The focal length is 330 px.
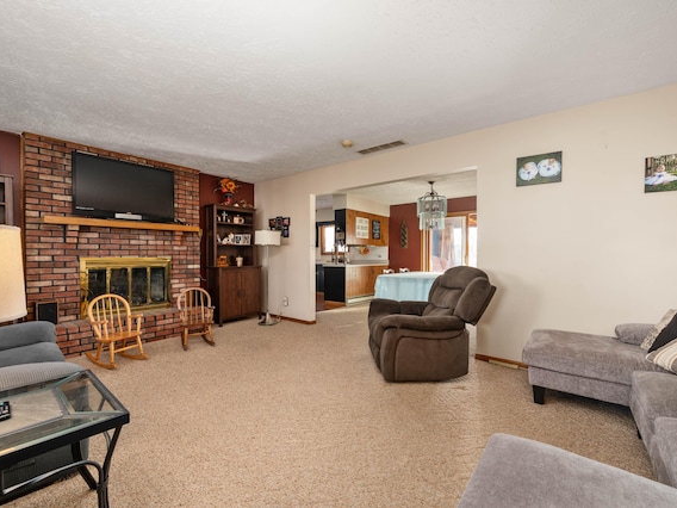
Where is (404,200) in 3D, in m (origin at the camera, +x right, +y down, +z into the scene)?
(1.62, -1.31, 8.21)

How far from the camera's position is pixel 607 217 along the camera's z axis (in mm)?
2847

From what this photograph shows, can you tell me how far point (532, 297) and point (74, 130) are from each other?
4.90 metres

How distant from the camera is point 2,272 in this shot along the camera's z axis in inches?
41.1

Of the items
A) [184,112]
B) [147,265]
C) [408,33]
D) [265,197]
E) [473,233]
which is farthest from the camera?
[473,233]

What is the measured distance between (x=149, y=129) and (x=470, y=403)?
3868 millimetres

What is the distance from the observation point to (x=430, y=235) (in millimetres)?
8137

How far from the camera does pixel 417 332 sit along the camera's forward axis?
9.14ft

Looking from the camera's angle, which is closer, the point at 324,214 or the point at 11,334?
the point at 11,334

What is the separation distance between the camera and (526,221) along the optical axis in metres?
3.24

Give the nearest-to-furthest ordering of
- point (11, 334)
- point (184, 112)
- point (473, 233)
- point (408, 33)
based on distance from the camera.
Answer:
1. point (408, 33)
2. point (11, 334)
3. point (184, 112)
4. point (473, 233)

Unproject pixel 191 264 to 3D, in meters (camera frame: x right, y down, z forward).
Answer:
(-2.21, 0.15, 4.95)

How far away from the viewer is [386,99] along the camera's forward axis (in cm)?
278

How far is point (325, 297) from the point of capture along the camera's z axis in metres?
7.47

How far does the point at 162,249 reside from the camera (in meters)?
4.63

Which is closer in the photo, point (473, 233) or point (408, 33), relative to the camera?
point (408, 33)

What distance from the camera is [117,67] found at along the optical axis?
7.38 feet

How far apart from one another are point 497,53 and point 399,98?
80cm

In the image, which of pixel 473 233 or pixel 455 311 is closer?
pixel 455 311

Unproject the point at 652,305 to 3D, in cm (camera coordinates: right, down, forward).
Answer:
(248, 41, 267)

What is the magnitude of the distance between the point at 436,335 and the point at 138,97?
315 centimetres

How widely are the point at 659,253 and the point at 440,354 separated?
1.87m

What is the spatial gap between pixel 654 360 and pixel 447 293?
162cm
